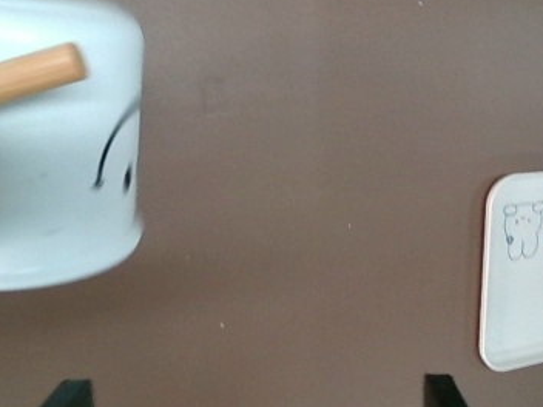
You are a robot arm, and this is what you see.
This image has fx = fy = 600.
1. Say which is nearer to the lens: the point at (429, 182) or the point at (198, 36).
The point at (198, 36).
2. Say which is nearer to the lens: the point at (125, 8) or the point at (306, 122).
The point at (125, 8).
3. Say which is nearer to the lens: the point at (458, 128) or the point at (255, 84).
The point at (255, 84).
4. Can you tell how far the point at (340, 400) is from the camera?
23.5 inches.
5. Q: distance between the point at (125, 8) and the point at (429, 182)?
12.8 inches.
